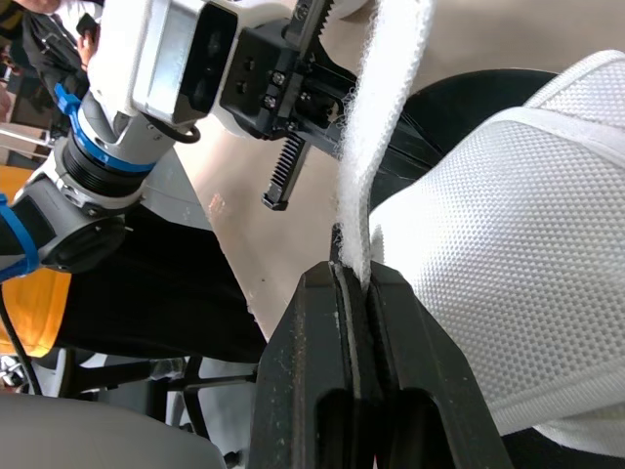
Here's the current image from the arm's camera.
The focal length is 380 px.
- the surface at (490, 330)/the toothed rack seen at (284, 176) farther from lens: The toothed rack seen at (284, 176)
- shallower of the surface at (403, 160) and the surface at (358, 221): The surface at (358, 221)
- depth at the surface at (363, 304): 71 mm
